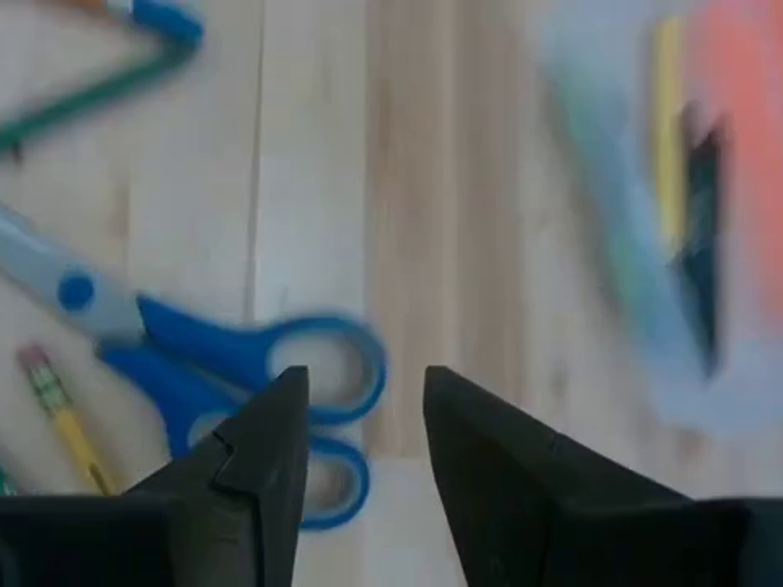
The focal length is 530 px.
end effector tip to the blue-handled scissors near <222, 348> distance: 7 cm.
